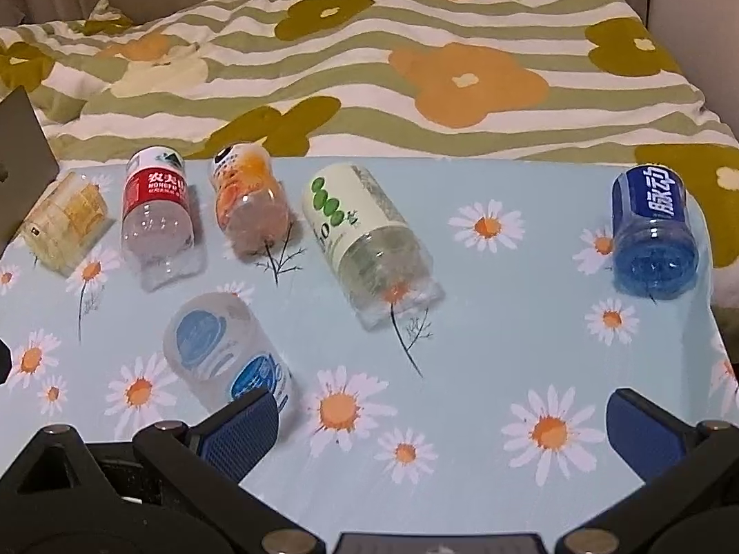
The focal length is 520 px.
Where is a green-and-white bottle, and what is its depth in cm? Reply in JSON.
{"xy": [382, 266], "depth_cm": 33.8}
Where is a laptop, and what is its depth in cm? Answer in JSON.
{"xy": [3, 166], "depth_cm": 63.9}
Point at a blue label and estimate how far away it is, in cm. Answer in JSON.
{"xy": [198, 331], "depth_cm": 26.8}
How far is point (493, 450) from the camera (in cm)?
29.7
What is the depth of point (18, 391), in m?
0.314
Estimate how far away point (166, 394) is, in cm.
32.0
